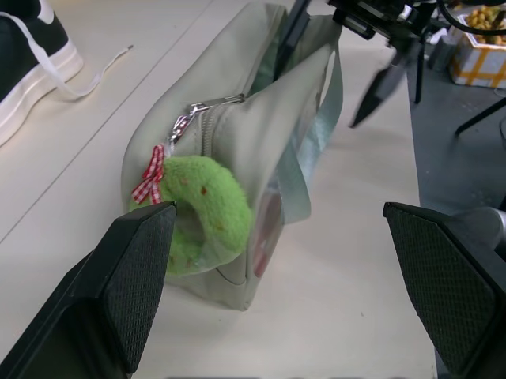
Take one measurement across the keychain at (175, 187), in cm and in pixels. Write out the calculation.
Real size ≈ 4.6 cm
Endpoints: (132, 191), (237, 183)
Size in the image = √((237 - 132)² + (191 - 183)²) = 105 px
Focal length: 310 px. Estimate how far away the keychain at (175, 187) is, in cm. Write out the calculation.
Depth = focal length × real size / size in the image = 310 × 4.6 / 105 = 13.6 cm
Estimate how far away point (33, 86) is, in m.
0.39
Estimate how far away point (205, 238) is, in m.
0.13
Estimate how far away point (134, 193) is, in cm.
13.6
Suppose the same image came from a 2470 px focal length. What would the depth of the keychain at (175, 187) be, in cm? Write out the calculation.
Depth = focal length × real size / size in the image = 2470 × 4.6 / 105 = 108.2 cm
